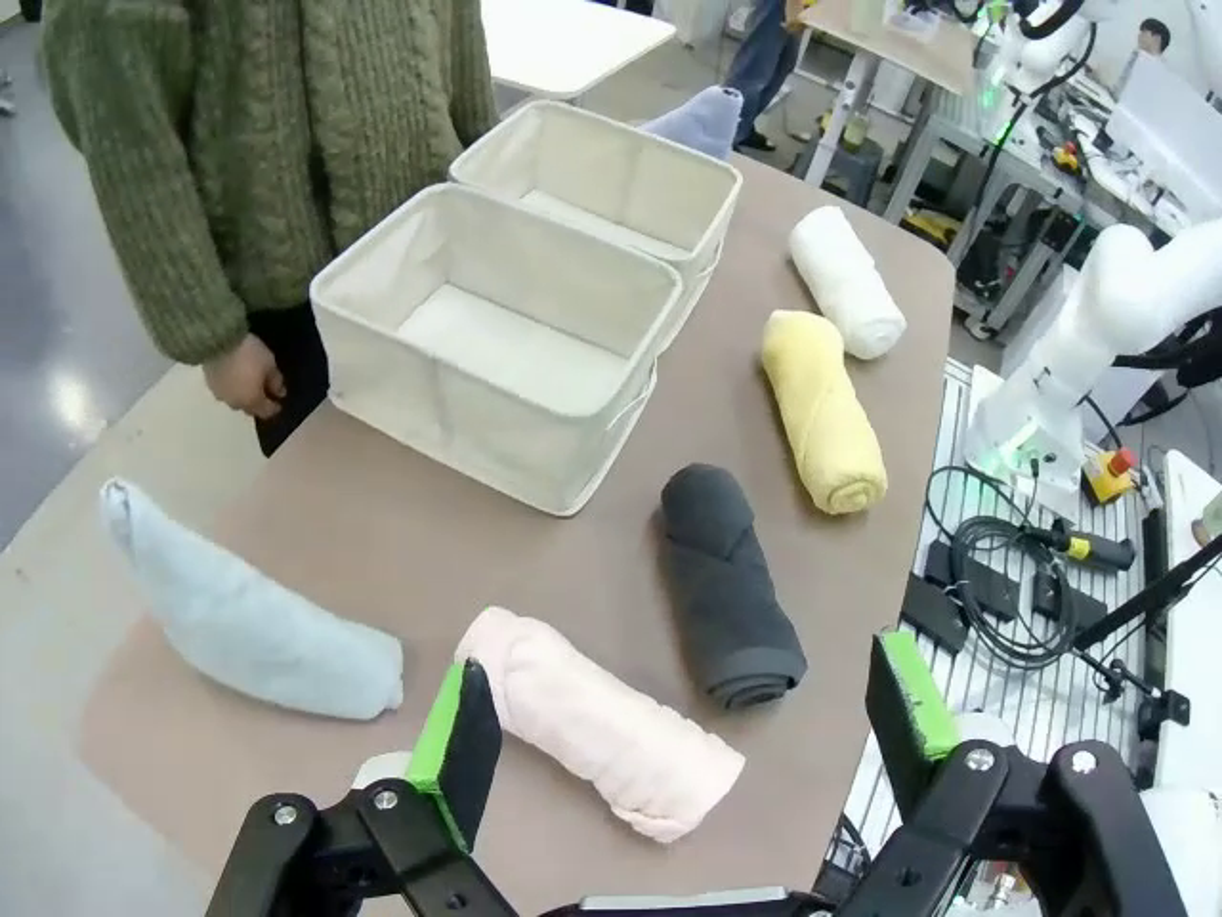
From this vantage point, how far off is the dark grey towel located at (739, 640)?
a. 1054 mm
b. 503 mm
b
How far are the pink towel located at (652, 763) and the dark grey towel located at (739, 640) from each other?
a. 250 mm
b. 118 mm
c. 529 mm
b
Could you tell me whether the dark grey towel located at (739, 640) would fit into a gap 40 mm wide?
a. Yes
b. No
b
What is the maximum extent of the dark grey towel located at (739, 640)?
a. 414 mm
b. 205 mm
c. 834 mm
b
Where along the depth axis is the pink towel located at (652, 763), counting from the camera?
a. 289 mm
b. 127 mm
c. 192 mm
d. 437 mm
d
